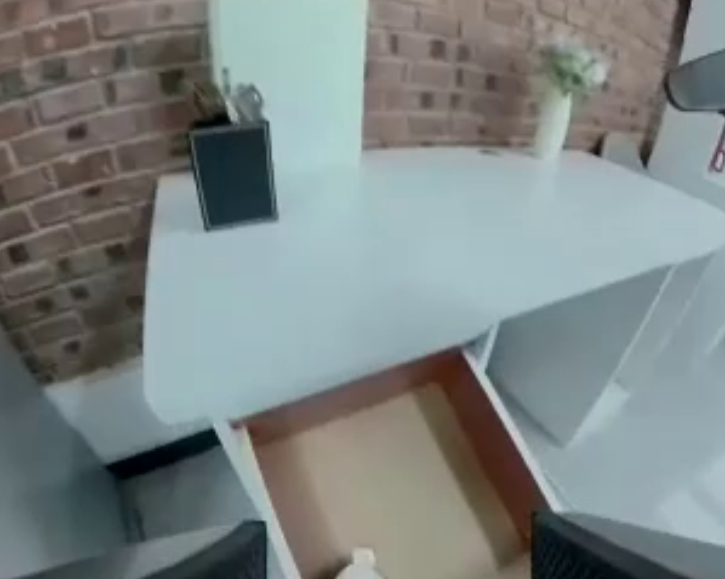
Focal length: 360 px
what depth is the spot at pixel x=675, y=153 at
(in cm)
116.5

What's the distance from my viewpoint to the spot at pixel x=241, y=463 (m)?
0.332

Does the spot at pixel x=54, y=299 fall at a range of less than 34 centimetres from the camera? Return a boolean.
false

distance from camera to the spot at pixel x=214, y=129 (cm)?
36.4

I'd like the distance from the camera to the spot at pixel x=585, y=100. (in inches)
40.3

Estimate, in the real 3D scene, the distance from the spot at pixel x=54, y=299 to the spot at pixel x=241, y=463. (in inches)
24.0

